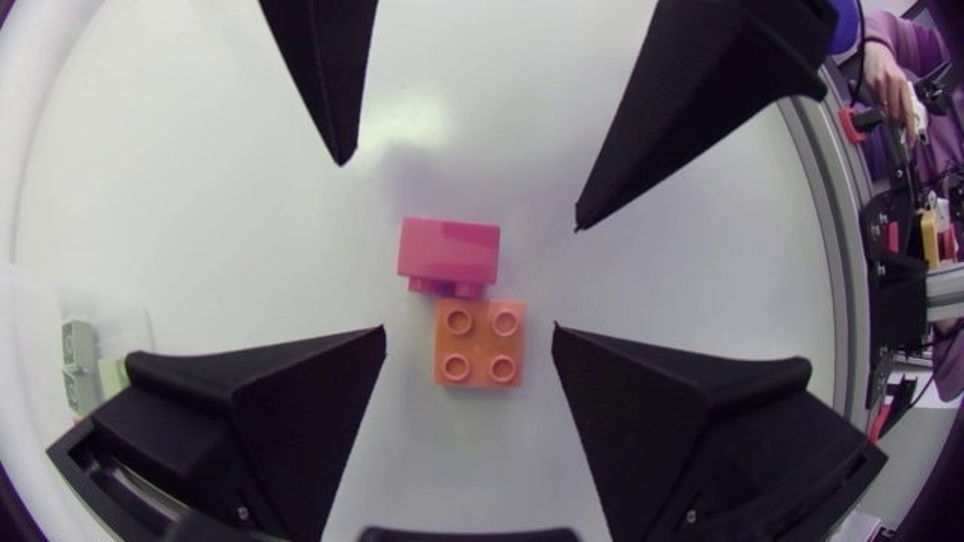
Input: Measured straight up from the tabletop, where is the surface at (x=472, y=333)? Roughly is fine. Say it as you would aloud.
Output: nineteen millimetres
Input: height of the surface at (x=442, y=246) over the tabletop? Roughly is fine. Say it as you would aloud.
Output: thirty-one millimetres
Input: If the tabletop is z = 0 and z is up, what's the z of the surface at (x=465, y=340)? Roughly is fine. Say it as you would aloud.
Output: nineteen millimetres
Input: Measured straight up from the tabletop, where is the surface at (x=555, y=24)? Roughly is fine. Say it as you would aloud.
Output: zero millimetres
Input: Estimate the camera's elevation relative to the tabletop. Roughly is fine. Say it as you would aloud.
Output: one hundred thirty-eight millimetres
